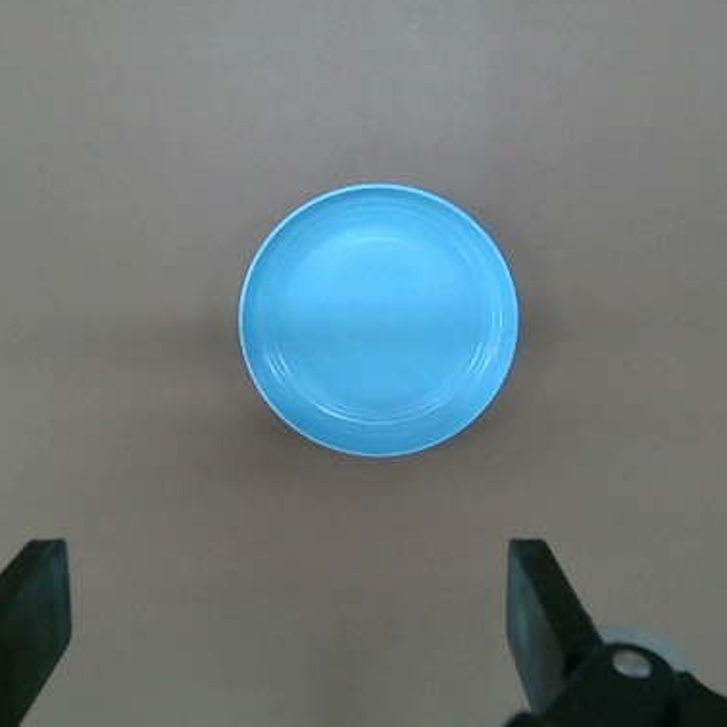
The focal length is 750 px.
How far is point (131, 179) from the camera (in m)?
0.542
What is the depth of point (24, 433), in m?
0.571
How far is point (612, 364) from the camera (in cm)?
55.4
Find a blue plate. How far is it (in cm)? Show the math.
Position in the image: (379, 304)
Endpoints: (282, 223), (475, 416)
Size in the image = √((475 - 282)² + (416 - 223)²) = 273 px
True size ≈ 19.5 cm
Depth = focal length · true size / size in the image = 750 · 19.5 / 273 = 53.6 cm
